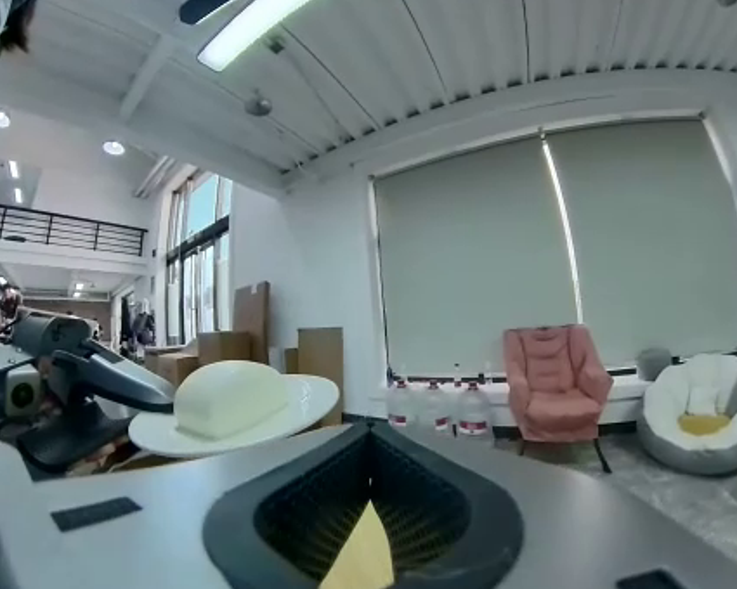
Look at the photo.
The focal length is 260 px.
Q: How far off is point x=541, y=208 from whoever took this picture, in m? Number only.
A: 1.85
Q: Point x=583, y=139 — depth, in m? Number only.
A: 1.64
Q: Quick check: how far is point x=399, y=300 from point x=184, y=355, in m? Number only.
A: 2.30
Q: please estimate depth for point x=399, y=300
Use m. Number only.
A: 2.40
Q: If I'm looking through this camera, how far away is point x=450, y=229, in m? Number only.
A: 2.23
